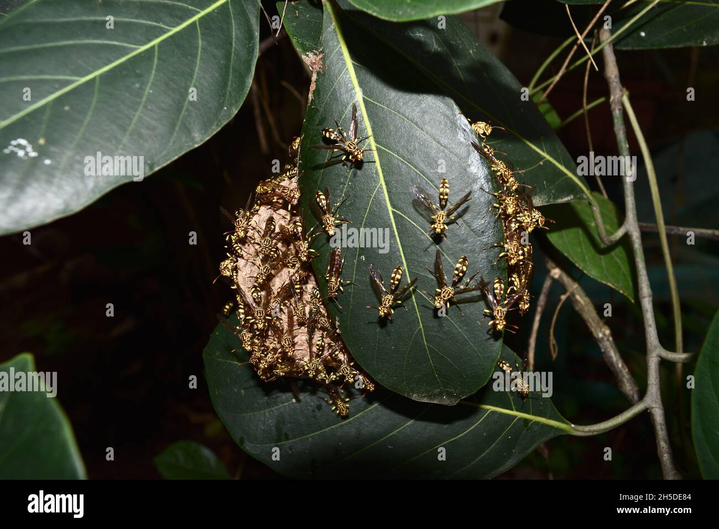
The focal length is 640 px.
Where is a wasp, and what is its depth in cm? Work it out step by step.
Location: (344, 141)
Endpoints: (335, 119), (352, 163)
Size in pixels = √((352 - 335)² + (163 - 119)²) = 47 px
Actual size ≈ 1.2 cm
Depth = focal length × actual size / size in pixels = 640 × 1.2 / 47 = 16.3 cm
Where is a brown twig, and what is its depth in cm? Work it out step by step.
Location: (642, 269)
Endpoints: (603, 28), (667, 478)
Size in pixels = √((667 - 603)² + (478 - 28)²) = 455 px
Actual size ≈ 15.6 cm
Depth = focal length × actual size / size in pixels = 640 × 15.6 / 455 = 21.9 cm
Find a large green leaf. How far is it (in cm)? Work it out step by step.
Location: (370, 426)
Endpoints: (212, 403), (563, 432)
Size in pixels = √((563 - 212)² + (432 - 403)²) = 352 px
Actual size ≈ 11.6 cm
Depth = focal length × actual size / size in pixels = 640 × 11.6 / 352 = 21.1 cm
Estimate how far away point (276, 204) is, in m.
0.198
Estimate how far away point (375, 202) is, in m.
0.171
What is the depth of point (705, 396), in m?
0.188
